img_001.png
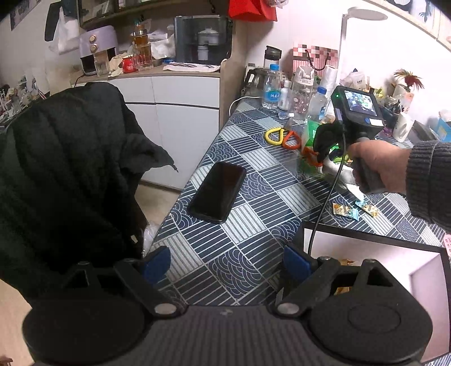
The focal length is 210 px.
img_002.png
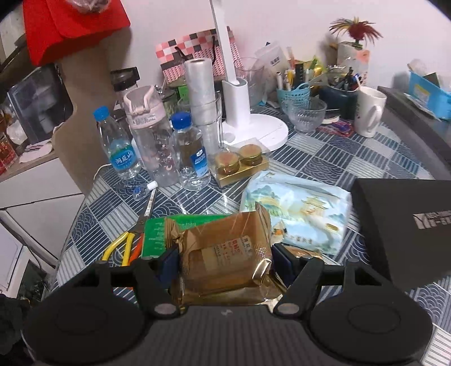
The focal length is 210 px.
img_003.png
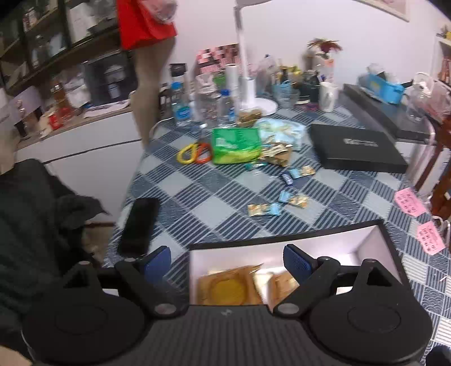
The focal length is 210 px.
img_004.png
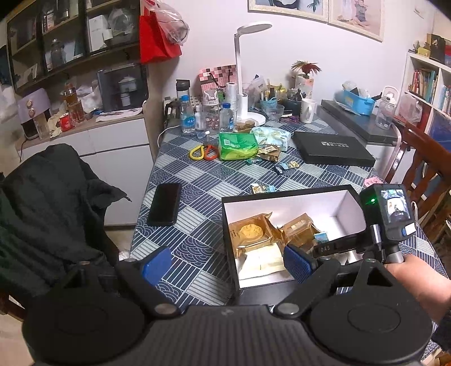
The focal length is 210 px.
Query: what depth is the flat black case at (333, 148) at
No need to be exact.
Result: 0.73 m.
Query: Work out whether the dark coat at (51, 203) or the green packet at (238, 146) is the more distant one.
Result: The green packet.
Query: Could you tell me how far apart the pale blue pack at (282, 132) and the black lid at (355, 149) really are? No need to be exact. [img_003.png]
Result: 0.23 m.
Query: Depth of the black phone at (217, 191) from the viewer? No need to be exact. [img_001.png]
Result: 0.42 m.
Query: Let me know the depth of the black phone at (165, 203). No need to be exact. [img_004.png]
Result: 0.56 m.
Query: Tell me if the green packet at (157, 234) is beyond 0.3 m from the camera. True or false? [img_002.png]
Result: False.
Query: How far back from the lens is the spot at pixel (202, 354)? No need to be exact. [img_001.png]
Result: 0.04 m.
